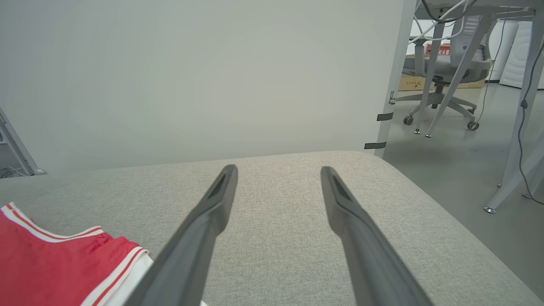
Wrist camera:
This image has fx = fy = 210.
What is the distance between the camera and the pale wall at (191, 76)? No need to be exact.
About 22in.
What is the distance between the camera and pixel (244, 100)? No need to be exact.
About 23in.
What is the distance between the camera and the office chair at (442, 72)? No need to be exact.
About 54in.
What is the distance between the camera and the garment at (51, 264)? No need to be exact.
About 9in.
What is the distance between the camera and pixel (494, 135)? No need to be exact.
About 55in.
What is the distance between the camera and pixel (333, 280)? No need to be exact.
About 8in.
